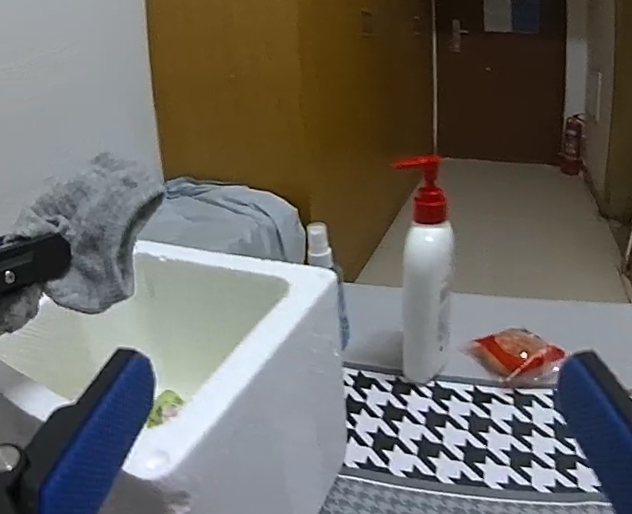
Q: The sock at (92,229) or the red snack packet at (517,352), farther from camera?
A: The red snack packet.
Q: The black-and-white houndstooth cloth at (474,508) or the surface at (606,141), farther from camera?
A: The surface at (606,141).
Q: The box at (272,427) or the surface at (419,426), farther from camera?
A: The surface at (419,426).
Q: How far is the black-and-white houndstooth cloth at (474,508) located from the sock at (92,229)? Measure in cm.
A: 29.8 centimetres.
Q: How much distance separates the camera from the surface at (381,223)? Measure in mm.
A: 2529 millimetres.
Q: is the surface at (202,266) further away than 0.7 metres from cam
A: No.
